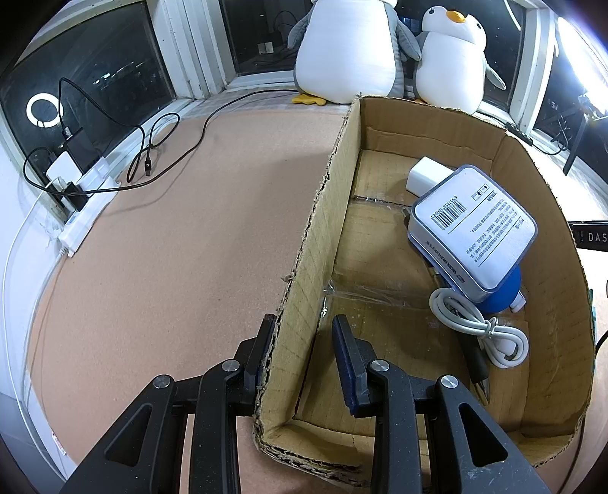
Q: Estimate, in the real 3D scene, the distance from the labelled case at [473, 224] to the white charger at [422, 176].
A: 0.318 meters B: 0.147 meters C: 0.684 meters D: 0.068 meters
A: D
Q: Compared with the labelled case at [473, 224], is the white charger at [422, 176] farther from the camera?
A: No B: Yes
A: B
Q: Which is closest to the camera between the spot at [148, 167] and the cardboard box at [315, 228]?
A: the cardboard box at [315, 228] B: the spot at [148, 167]
A: A
Q: Measure the straight-line distance from the spot at [148, 167] to the cardboard box at [315, 228].
A: 0.492 meters B: 0.288 meters
A: B
Q: Let me know the depth of the spot at [211, 286].
A: 0.093 meters B: 0.159 meters
A: B
